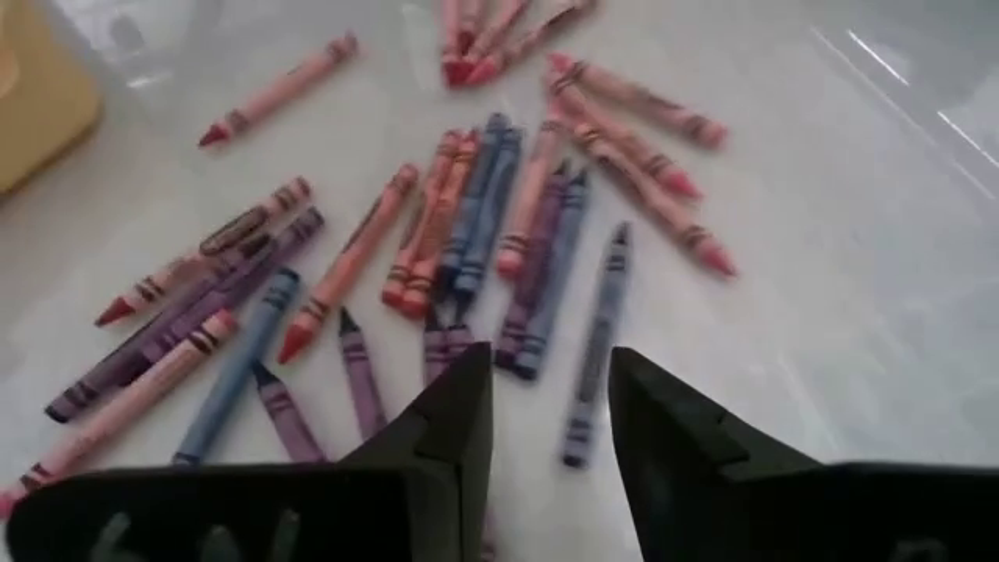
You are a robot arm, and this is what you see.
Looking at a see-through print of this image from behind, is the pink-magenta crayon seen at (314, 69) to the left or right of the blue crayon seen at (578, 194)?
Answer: right
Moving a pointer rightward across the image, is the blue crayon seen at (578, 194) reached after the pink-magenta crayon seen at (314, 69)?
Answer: yes
